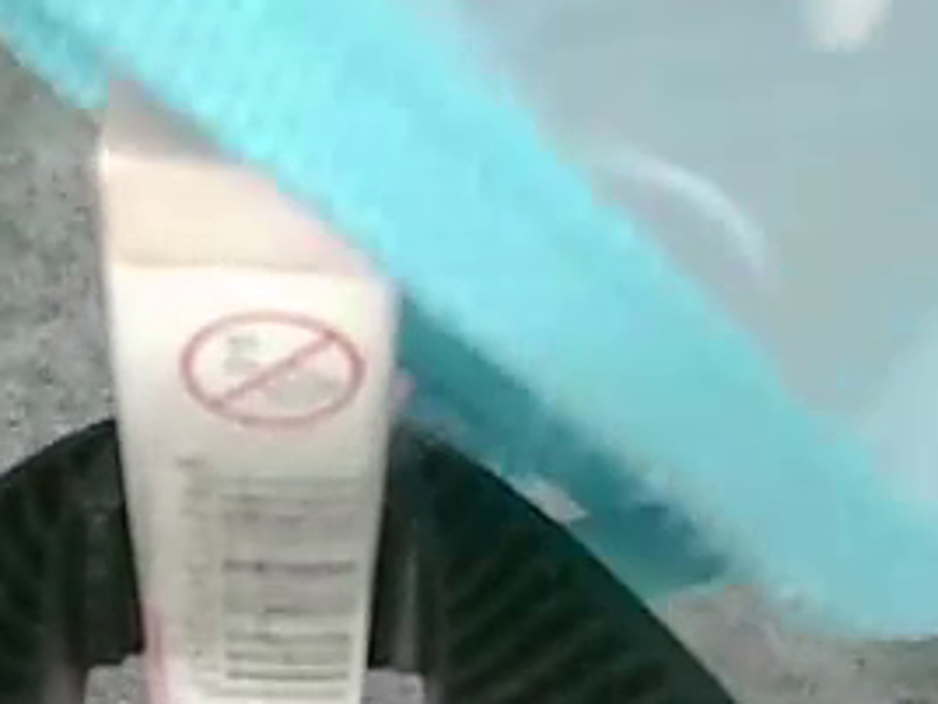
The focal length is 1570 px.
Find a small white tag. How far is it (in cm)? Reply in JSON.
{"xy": [253, 555], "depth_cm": 11.7}
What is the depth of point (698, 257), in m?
0.203
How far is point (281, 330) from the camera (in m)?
0.101
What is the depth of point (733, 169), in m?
0.199
